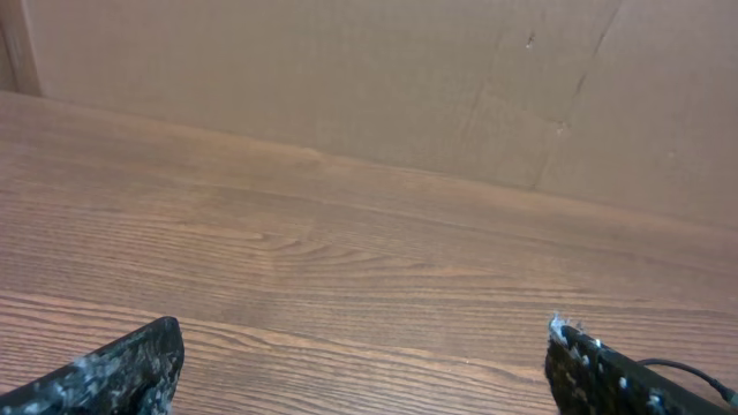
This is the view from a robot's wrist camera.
I want to know how far the surface at (713, 228) is from the camera. [cm] Digits only. 64.8
Quick one: the surface at (472, 93) or the surface at (243, 229), which is farther out from the camera? surface at (472, 93)
From this vantage point, how far off is the surface at (348, 354), in cm? Digits only. 29.0
